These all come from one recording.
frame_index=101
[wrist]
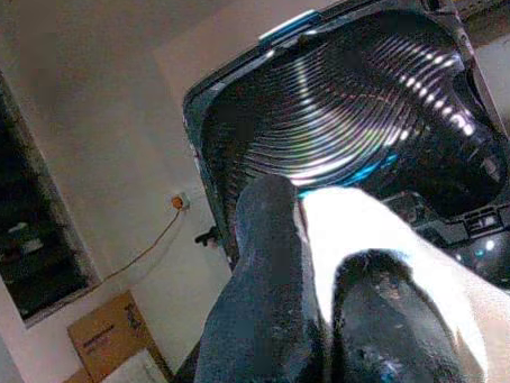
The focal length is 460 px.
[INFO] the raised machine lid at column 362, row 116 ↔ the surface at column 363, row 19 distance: 5.9 inches
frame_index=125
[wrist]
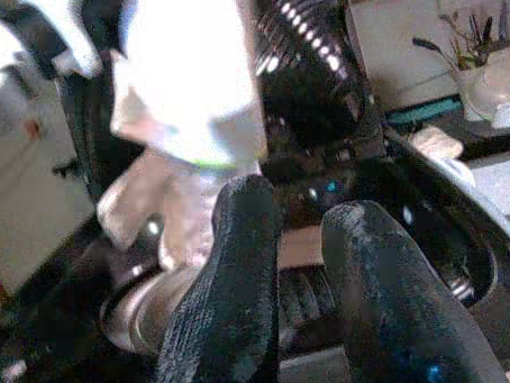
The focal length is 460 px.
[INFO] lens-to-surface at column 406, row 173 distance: 26.5 inches
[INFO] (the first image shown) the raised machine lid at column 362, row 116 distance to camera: 28.6 inches
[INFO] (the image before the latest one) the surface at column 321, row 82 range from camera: 29.6 inches
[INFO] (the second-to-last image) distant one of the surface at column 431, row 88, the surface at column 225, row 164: The surface at column 225, row 164
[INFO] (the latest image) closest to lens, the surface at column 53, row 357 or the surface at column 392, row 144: The surface at column 53, row 357
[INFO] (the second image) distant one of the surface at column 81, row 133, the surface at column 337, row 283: The surface at column 81, row 133
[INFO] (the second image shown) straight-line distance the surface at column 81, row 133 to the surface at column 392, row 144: 21.3 inches
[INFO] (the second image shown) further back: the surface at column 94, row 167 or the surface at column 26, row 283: The surface at column 94, row 167
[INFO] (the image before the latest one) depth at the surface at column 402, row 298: 2.5 inches
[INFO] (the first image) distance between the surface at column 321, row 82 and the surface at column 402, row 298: 28.5 inches
